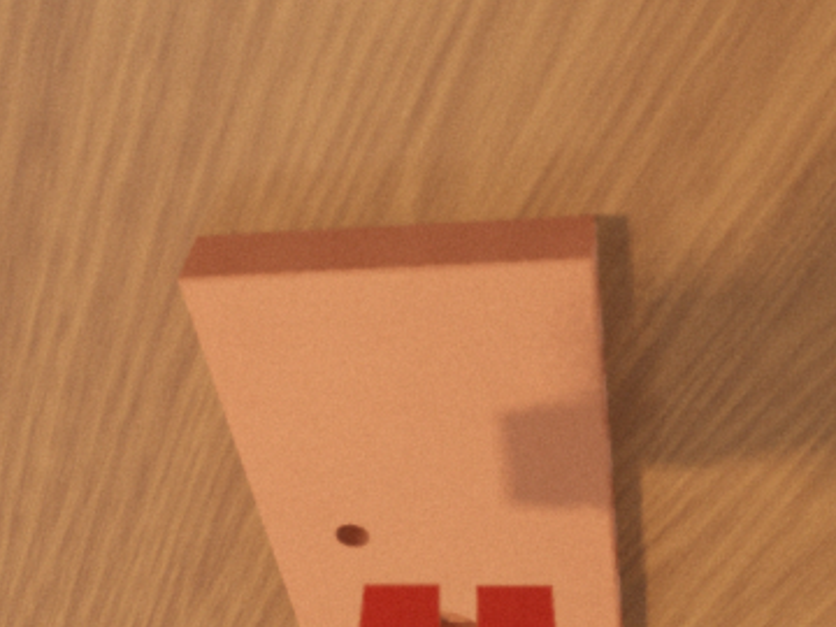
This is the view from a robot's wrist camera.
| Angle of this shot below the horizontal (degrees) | 51 |
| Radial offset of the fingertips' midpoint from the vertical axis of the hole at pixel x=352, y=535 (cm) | 2.6 |
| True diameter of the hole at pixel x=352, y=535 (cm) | 0.5 |
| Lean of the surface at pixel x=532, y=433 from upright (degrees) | 90 |
